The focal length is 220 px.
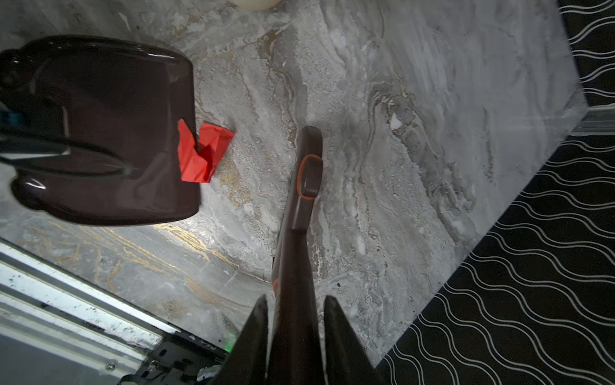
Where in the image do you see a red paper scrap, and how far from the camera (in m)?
[202, 153], 0.248 m

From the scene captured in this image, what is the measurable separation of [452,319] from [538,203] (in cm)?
27.7

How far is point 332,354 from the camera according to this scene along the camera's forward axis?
0.206 feet

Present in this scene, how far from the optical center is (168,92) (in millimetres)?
230

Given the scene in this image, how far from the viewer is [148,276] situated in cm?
26.7

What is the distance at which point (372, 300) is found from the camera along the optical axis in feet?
1.208

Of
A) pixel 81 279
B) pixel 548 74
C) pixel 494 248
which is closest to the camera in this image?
pixel 81 279

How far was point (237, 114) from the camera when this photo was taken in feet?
0.830

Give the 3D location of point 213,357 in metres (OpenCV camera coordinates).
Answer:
(-0.120, 0.230, 0.311)

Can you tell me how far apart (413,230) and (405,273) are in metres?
0.075

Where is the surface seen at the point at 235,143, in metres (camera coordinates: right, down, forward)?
(-0.073, -0.050, 0.259)

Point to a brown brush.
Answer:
(304,186)

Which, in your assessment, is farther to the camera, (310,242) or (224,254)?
(310,242)

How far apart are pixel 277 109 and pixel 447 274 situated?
41.2 cm

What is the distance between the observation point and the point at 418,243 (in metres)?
0.367

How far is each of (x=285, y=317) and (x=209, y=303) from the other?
0.265 metres

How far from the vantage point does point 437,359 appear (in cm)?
39.0

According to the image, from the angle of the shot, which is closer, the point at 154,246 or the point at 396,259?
the point at 154,246

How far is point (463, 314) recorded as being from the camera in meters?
0.403
